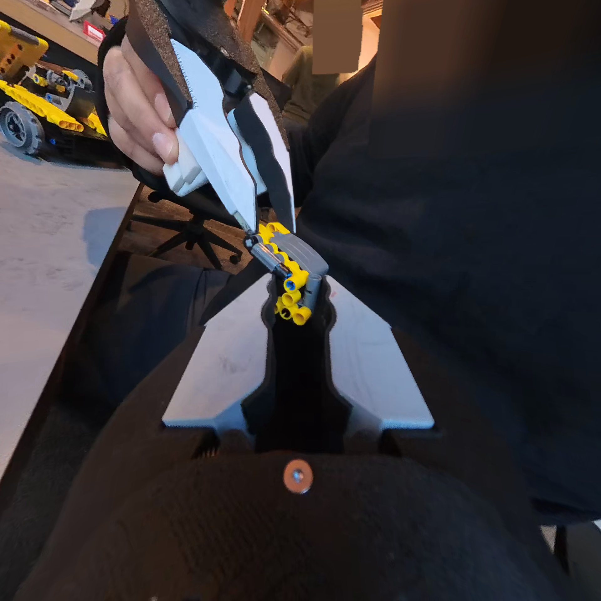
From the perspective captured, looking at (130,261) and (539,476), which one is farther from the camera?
(130,261)

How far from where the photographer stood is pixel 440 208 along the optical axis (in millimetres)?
168

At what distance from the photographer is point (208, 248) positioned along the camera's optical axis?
133.6 cm

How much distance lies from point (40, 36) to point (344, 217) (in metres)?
0.759

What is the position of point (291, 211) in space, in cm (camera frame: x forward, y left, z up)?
(16.2, 0.6, 5.7)

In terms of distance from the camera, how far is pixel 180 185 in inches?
6.25

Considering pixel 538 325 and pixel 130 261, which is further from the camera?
pixel 130 261

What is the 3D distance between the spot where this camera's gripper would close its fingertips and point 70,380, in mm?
313

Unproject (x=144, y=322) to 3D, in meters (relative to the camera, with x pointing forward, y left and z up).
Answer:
(0.297, 0.184, -0.026)

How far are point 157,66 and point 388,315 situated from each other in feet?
0.609

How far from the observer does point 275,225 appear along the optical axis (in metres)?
0.151

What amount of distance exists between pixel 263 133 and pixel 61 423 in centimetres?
85.2

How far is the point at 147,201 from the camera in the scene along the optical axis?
5.367ft

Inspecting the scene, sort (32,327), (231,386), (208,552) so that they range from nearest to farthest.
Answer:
(208,552) < (231,386) < (32,327)

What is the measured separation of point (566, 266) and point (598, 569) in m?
0.301

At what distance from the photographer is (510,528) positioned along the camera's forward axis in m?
0.046

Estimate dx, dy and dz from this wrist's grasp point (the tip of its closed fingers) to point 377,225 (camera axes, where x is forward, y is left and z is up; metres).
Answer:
(0.039, -0.059, 0.042)

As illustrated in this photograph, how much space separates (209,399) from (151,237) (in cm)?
155.7

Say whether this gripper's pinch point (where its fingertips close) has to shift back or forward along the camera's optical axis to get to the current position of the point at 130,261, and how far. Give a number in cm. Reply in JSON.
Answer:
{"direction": "forward", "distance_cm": 19.4}

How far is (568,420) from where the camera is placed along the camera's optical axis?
12.5 cm

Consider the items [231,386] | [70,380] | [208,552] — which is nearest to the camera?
[208,552]

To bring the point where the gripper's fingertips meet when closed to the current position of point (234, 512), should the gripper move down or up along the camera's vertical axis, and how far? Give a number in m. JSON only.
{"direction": "down", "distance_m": 0.053}

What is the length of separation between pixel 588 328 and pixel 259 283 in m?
0.160

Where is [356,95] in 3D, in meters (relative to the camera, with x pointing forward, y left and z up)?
(0.252, -0.056, 0.206)

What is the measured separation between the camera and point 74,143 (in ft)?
0.834

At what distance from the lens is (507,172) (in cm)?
14.9
